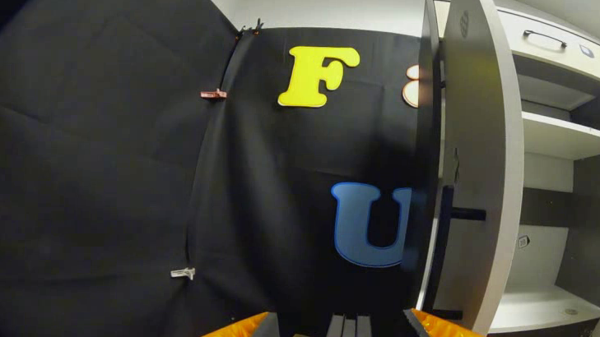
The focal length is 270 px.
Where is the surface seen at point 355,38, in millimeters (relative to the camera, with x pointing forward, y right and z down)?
(1050, 224, -683)

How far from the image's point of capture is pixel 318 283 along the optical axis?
33.80 inches

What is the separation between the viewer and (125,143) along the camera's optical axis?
21.15 inches

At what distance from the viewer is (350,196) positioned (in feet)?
2.980

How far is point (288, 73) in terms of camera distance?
1.006m

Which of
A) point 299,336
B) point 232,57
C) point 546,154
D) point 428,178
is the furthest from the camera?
point 232,57

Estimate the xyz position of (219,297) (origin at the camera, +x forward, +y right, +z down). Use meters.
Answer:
(0.786, -0.299, 0.494)

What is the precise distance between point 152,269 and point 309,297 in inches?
21.95

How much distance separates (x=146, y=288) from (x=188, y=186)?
37.6cm

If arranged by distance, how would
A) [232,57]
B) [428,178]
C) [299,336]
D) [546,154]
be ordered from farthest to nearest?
[232,57] > [299,336] > [546,154] > [428,178]

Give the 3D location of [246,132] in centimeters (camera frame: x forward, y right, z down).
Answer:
(91.5, -19.1, -14.5)

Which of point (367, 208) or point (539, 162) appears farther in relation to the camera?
point (367, 208)

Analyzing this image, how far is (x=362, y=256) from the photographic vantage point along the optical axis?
2.836ft

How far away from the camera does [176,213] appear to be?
28.24 inches

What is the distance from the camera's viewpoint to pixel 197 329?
27.41 inches

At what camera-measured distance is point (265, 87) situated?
98.6cm

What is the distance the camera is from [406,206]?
872 mm

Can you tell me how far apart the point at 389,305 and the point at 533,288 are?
1.735 feet

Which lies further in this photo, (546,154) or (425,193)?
(546,154)

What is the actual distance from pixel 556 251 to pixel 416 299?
57.5cm

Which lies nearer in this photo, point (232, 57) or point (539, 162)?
point (539, 162)

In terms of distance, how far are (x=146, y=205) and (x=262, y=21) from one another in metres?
1.085

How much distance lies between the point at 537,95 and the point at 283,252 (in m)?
1.020
